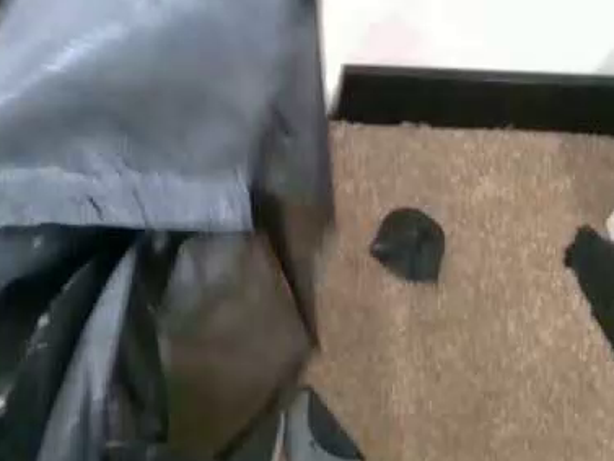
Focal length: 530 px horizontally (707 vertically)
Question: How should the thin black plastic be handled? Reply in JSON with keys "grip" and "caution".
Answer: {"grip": "pinch a loose fold gently", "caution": "avoid pulling hard, as thin plastic can tear"}

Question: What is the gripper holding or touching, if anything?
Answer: It's not clear from this view whether the gripper is holding or touching anything.

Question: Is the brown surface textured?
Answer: Yes, the brown surface has a rough, speckled texture.

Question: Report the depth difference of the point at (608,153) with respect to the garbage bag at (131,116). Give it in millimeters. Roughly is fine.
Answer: 446 mm

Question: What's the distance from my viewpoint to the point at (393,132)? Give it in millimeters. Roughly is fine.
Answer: 549 mm

